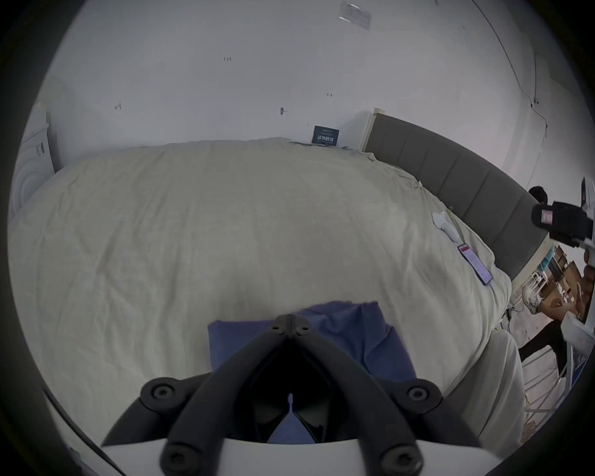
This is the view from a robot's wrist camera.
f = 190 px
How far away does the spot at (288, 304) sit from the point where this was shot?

25.3 centimeters

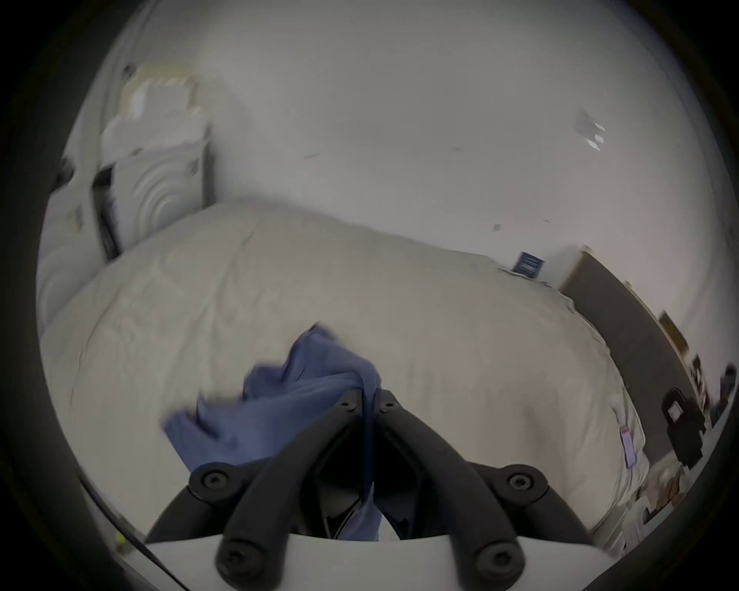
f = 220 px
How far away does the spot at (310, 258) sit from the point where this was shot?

61.5 centimeters

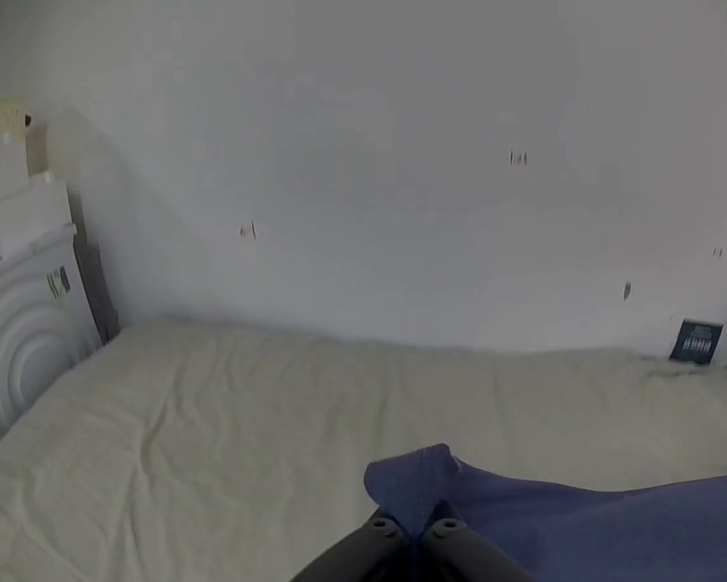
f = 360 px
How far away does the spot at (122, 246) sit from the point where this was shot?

101.5 centimeters

